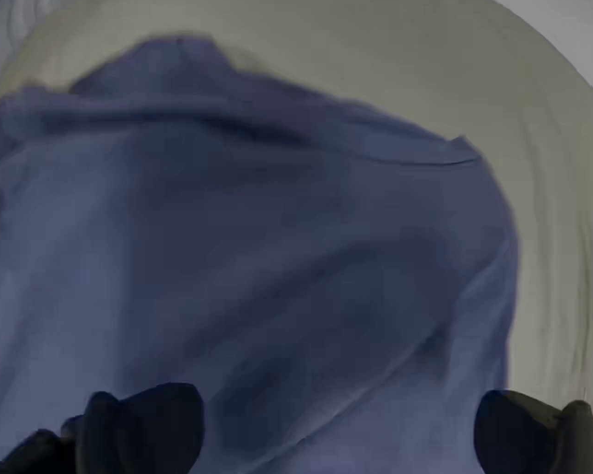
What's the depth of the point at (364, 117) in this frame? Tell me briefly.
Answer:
Looks like 6.0 inches.
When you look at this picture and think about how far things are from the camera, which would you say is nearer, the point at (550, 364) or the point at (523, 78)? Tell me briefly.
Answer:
Looks like the point at (550, 364).
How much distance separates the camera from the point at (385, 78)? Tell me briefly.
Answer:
Roughly 6.6 inches.
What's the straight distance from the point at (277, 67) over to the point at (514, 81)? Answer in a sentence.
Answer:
I'd say 11.3 inches.
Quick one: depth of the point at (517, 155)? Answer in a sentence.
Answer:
The camera is 6.5 inches from the point at (517, 155).
